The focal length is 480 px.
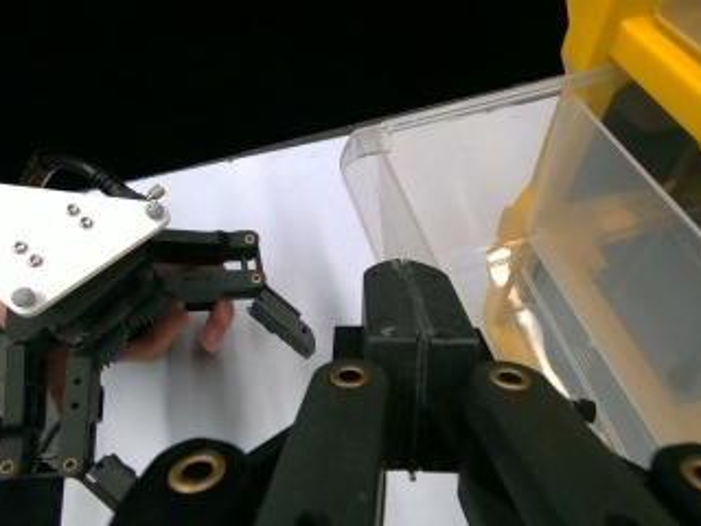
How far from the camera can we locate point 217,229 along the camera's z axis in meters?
0.39

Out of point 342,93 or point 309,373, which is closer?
point 309,373

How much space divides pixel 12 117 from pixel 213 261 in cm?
68.9

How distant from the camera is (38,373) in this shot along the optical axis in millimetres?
202

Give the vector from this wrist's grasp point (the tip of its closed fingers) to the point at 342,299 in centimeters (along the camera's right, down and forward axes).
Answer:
(-1.5, 2.0, 23.4)

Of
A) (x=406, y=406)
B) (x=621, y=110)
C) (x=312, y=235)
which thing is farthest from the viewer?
(x=312, y=235)

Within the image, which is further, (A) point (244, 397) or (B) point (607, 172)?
(A) point (244, 397)

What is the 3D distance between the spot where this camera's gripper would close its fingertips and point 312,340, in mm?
135

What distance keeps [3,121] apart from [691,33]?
0.88 m

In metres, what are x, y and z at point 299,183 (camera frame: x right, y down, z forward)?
(-0.044, -0.069, 0.412)

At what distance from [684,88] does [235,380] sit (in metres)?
0.28

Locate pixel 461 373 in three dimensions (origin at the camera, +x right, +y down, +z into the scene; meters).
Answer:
(0.018, 0.018, 0.077)

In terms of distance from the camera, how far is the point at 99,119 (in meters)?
0.76

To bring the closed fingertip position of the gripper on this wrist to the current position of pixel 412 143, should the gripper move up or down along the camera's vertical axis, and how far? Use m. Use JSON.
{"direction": "up", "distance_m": 0.046}

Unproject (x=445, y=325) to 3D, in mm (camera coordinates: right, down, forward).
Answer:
(16, 11, 81)

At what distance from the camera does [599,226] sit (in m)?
0.16

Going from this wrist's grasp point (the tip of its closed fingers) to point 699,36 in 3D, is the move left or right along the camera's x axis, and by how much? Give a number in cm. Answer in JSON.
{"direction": "right", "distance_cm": 8.3}

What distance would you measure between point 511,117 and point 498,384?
4.73 inches

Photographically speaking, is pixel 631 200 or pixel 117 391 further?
pixel 117 391

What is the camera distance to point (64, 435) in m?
0.19

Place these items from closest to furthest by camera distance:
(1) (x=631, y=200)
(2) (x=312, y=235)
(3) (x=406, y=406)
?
(3) (x=406, y=406) → (1) (x=631, y=200) → (2) (x=312, y=235)

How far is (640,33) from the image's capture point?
13.5 centimetres

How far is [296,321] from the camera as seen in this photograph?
240 millimetres

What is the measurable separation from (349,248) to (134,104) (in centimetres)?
56.5

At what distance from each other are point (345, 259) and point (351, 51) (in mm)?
527

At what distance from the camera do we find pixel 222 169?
41.8 cm

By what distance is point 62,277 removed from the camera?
0.17 m
